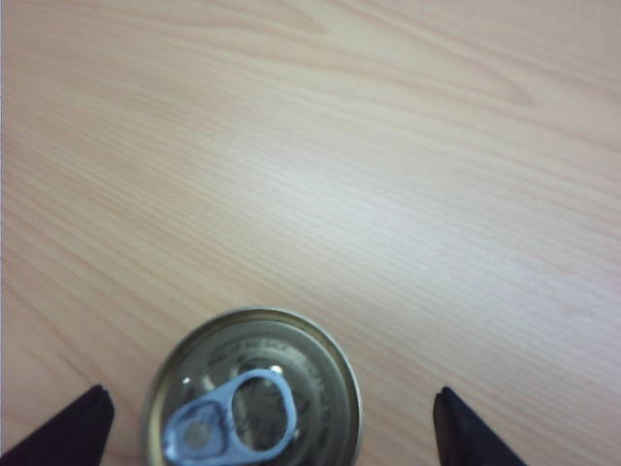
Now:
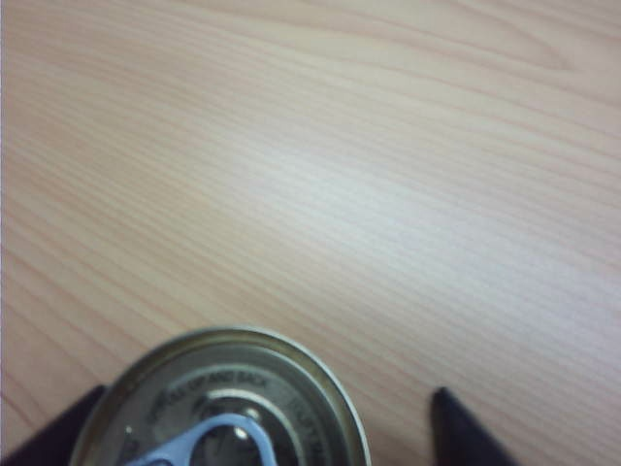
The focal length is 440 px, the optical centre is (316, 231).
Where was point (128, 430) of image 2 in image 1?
[186, 381]
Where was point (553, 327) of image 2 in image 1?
[510, 315]
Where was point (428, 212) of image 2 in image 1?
[412, 222]
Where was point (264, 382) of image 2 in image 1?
[284, 347]
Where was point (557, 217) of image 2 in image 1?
[517, 227]
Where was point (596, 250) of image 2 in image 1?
[547, 254]
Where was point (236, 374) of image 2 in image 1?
[264, 341]
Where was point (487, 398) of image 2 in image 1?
[455, 369]
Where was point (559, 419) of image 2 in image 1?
[512, 386]
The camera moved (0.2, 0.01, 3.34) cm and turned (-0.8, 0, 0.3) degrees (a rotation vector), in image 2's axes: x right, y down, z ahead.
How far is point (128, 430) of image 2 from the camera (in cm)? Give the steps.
In image 1: (186, 381)
Lens distortion: small
With the camera's turn undone = (186, 381) rotated by (0.8, 0, -0.3) degrees = (187, 375)
Shift in x = 187 − 128 = 59 px
Pixels from centre = 187 − 316 = -129 px
Depth = (focal length × move right − pixels from centre × move ahead) / shift = (440 × 0.2 − (-129) × 3.34) / 59 = (88 − (-430.86)) / 59 = 518.86 / 59 = 8.8 cm
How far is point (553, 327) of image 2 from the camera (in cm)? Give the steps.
In image 1: (510, 315)
Lens distortion: small
With the camera's turn undone = (510, 315) rotated by (0.8, 0, -0.3) degrees = (510, 308)
Shift in x = 510 − 553 = -43 px
Pixels from centre = 510 − 316 = 194 px
Depth = (focal length × move right − pixels from centre × move ahead) / shift = (440 × 0.2 − 194 × 3.34) / (-43) = (88 − 647.96) / (-43) = -559.96 / (-43) = 13.0 cm
